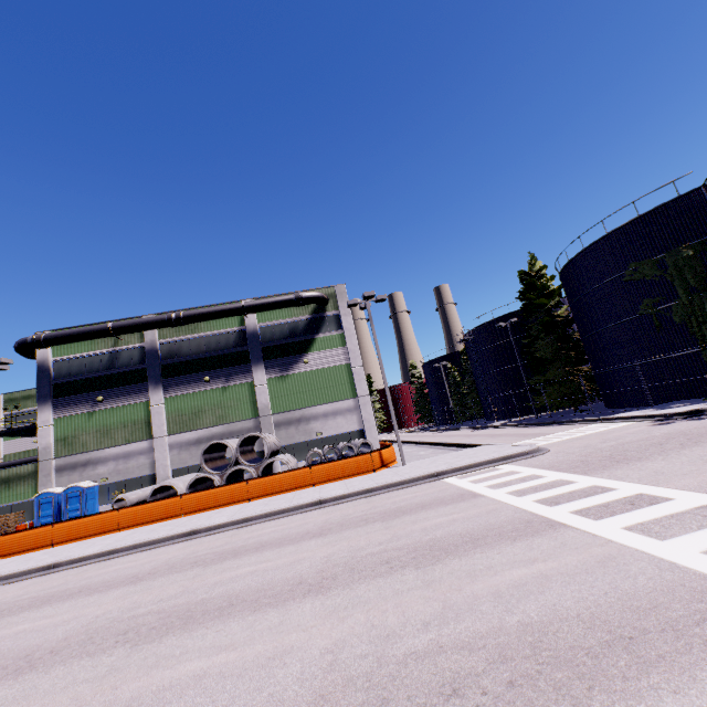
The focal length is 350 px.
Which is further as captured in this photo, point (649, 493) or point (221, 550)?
point (221, 550)

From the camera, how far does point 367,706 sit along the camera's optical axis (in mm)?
3586

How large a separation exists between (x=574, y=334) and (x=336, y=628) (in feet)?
124

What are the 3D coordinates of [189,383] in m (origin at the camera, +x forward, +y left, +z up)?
(28.27, 13.12, -2.43)

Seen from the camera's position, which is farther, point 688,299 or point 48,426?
point 48,426

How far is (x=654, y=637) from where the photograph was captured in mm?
3676

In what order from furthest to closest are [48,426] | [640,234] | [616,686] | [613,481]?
1. [48,426]
2. [640,234]
3. [613,481]
4. [616,686]

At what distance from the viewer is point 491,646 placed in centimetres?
407

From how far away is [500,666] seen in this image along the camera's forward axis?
3.73 metres

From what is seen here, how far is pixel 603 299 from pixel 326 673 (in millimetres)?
29982

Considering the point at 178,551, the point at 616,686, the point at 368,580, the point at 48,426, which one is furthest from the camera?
the point at 48,426

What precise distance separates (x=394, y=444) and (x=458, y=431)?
27.7ft

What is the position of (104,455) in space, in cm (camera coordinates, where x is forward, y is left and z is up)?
(2653, 1870, -767)

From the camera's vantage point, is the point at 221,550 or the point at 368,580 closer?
the point at 368,580

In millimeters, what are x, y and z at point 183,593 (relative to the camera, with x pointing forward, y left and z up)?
(7863, 3772, -5345)

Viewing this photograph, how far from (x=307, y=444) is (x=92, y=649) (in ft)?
72.4

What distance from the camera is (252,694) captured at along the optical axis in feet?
13.5

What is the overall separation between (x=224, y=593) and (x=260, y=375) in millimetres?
22159

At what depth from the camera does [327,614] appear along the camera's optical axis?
5.59 m

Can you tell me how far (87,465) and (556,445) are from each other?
31.2 metres

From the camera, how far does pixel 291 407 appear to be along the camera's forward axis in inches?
1125

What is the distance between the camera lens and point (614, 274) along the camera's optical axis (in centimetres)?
2503

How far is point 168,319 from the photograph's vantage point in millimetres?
27500
